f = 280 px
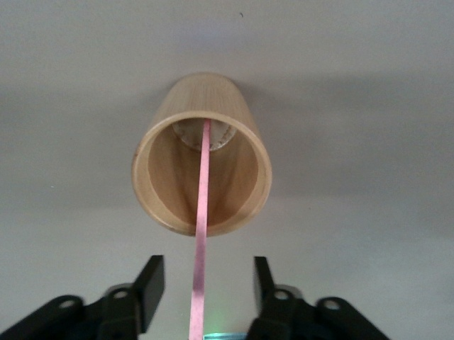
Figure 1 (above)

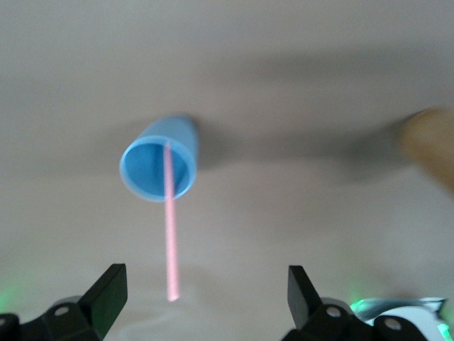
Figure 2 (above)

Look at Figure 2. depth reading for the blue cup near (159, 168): 13.6 in
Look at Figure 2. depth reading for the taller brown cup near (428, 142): 13.1 in
